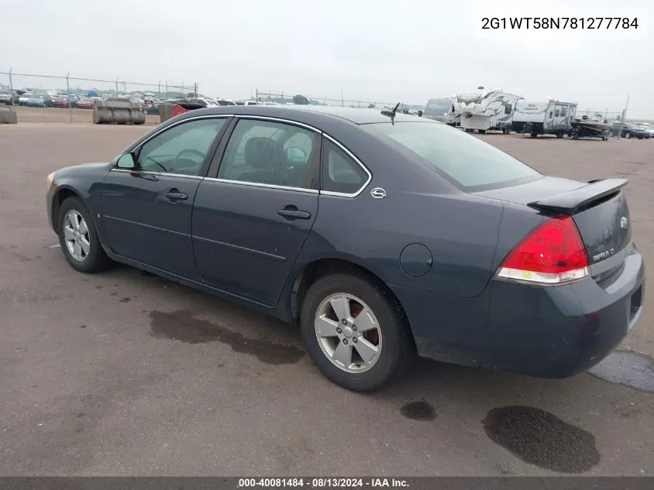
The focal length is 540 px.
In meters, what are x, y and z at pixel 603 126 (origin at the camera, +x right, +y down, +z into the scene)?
(18.05, -7.75, 35.52)

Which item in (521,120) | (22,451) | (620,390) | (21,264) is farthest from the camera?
(521,120)

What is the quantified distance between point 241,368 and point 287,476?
1.06 metres

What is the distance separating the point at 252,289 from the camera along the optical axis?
361 cm

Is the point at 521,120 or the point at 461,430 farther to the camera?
the point at 521,120

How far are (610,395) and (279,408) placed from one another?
1.99 meters

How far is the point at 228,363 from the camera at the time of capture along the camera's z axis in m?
3.52

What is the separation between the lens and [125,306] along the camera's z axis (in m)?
4.37

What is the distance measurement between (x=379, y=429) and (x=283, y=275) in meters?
1.08

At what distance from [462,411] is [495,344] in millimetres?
629

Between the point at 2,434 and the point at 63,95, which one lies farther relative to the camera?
the point at 63,95

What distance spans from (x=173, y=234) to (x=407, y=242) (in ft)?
6.41

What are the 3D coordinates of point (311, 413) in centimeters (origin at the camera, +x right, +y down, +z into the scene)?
(-9, 93, 299)

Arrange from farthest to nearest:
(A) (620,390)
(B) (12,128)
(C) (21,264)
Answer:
(B) (12,128) → (C) (21,264) → (A) (620,390)

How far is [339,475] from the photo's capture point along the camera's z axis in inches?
99.3

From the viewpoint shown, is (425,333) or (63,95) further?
(63,95)

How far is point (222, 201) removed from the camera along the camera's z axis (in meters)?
3.65

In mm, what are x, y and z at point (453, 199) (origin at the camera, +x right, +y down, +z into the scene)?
(653, -236, 2802)

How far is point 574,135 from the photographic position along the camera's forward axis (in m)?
36.7

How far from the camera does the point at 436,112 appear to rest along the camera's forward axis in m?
41.4

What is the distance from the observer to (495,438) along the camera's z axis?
2.84 m

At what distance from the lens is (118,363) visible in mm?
3454

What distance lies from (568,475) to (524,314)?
0.78 metres
